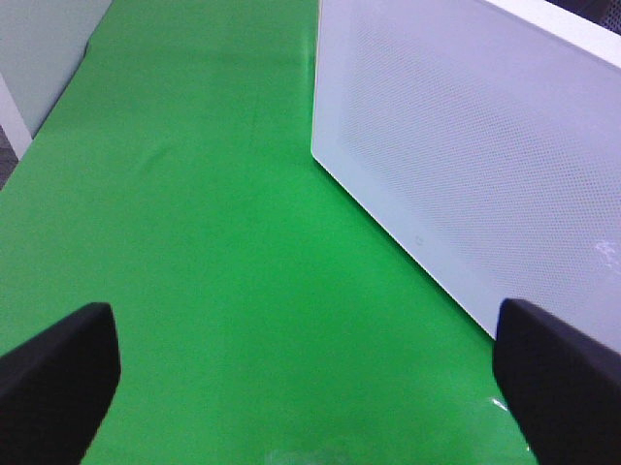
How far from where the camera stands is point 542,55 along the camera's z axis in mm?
260

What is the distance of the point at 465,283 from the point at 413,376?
0.278 feet

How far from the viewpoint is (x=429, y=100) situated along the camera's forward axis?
342 millimetres

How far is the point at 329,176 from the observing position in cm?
51.3

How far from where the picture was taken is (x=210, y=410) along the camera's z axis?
0.343m

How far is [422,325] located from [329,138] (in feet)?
0.665

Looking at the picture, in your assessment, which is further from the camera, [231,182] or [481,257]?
[231,182]

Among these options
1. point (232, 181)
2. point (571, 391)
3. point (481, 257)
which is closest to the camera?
point (571, 391)

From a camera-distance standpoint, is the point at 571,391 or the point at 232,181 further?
the point at 232,181

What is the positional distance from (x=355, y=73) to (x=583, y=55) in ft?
0.647

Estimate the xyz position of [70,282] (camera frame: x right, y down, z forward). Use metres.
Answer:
(-0.205, 0.061, 0.416)

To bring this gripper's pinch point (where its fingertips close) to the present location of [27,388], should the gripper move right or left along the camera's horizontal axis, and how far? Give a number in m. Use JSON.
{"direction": "left", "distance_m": 0.049}

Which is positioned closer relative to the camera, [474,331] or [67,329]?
[67,329]

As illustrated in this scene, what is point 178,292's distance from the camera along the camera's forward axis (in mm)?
410

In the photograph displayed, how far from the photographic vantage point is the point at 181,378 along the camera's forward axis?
0.359 meters

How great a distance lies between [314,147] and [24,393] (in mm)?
442

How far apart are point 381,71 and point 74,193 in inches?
12.99

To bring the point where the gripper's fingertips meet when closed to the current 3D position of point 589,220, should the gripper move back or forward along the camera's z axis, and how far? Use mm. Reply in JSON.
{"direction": "forward", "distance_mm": 152}

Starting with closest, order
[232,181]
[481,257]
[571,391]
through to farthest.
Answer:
1. [571,391]
2. [481,257]
3. [232,181]

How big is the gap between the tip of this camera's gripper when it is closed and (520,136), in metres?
0.226

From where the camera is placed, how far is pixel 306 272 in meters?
0.426

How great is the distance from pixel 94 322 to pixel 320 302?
30.8cm

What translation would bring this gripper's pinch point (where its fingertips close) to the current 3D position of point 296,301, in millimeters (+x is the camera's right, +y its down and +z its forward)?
(-10, 45, 284)

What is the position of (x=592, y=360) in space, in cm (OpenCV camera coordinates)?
(5.2, 2.7, 8.8)

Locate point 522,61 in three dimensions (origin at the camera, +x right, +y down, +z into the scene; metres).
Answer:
(0.120, -0.084, 0.271)

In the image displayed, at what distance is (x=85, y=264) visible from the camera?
16.89 inches

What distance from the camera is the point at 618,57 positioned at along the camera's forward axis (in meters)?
0.235
